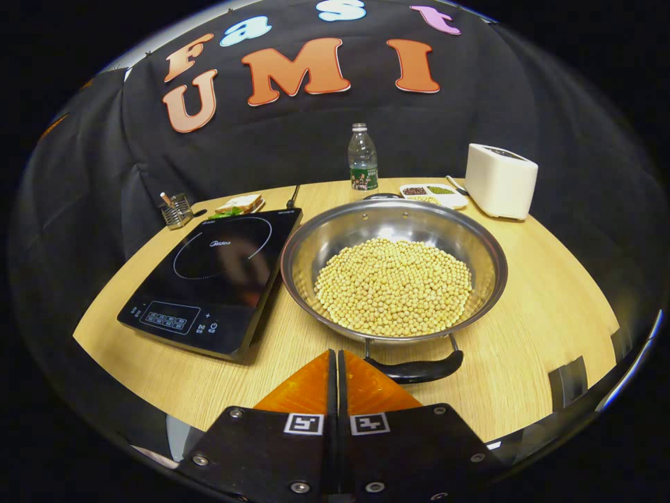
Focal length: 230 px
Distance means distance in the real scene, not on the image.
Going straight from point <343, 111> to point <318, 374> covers 0.74 m.
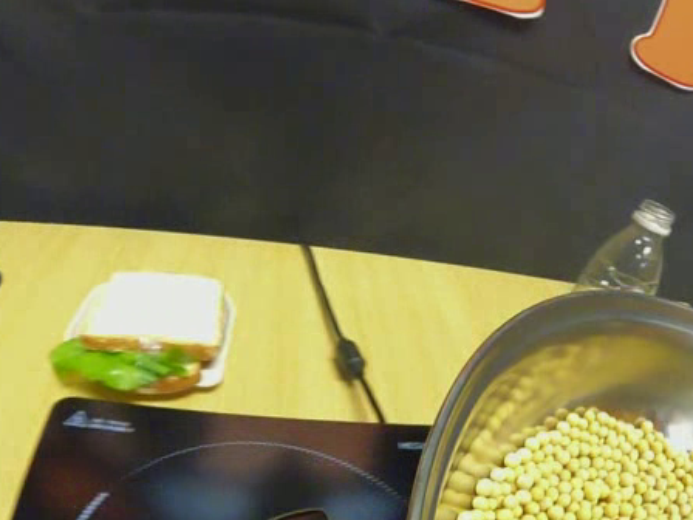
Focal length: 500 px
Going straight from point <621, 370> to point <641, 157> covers 0.26 m.
